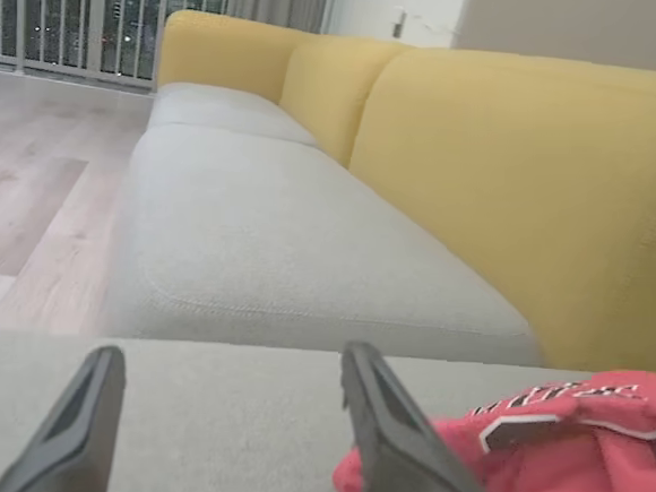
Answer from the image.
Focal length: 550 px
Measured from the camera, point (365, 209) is 108 cm away.
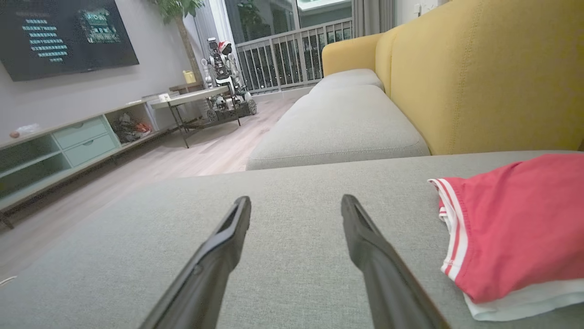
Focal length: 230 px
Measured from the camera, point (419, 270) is 22 cm away.
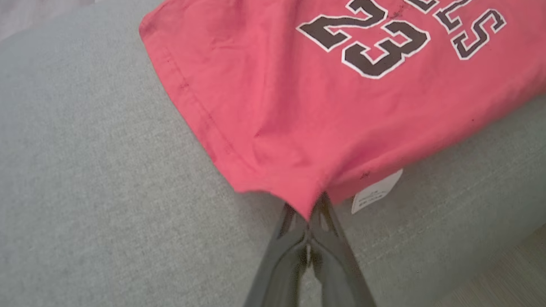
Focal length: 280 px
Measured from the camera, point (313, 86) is 21 cm away.
